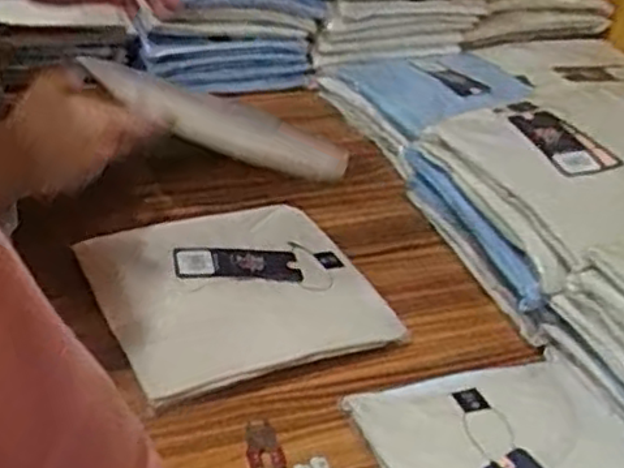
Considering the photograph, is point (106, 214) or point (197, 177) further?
point (197, 177)

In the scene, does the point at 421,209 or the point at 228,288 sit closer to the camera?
the point at 228,288

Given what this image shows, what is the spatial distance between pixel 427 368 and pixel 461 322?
86mm

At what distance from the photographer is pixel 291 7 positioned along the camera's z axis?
1.10 metres

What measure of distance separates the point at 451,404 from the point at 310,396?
114 millimetres

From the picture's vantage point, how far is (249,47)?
3.558ft

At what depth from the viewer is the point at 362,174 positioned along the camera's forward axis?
1000mm

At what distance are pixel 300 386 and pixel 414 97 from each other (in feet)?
1.58

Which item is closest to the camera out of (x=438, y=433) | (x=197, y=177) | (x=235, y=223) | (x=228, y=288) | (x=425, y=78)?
(x=438, y=433)

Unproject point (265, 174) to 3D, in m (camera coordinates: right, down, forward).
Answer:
(-0.054, -0.066, 0.926)

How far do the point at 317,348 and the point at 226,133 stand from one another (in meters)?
0.25

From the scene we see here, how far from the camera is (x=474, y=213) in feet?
2.72

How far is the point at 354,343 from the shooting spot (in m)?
0.72

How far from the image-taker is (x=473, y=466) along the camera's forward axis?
61.7 centimetres

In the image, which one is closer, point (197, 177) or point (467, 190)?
point (467, 190)

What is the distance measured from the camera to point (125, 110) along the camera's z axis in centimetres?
77.3

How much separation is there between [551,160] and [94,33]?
551 millimetres

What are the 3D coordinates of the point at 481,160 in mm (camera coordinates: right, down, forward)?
(168, -71, 857)

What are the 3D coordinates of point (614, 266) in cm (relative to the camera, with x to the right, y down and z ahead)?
(24.3, 2.9, 69.5)

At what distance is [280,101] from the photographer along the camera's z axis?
1123 mm

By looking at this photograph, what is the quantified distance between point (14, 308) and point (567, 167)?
2.128ft

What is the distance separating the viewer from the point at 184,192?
0.91 meters

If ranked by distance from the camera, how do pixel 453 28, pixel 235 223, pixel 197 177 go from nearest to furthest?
1. pixel 235 223
2. pixel 197 177
3. pixel 453 28
